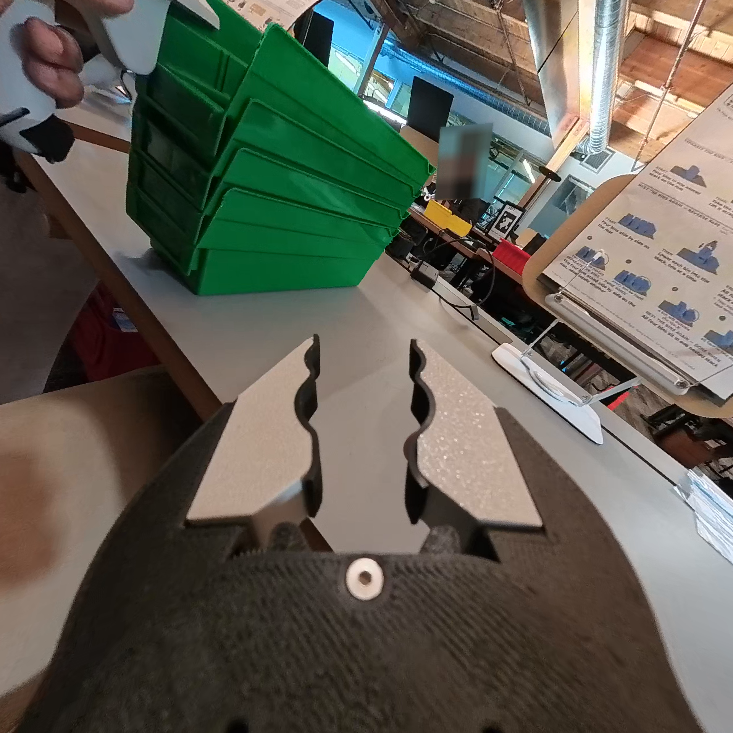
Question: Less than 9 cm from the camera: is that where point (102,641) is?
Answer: yes

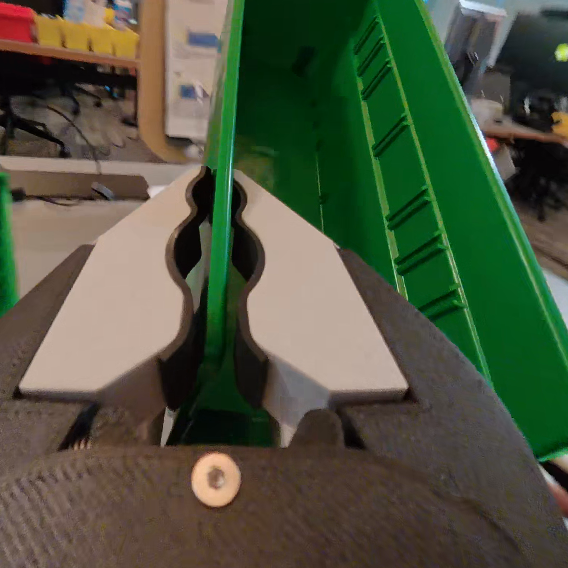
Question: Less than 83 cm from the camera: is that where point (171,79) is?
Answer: yes

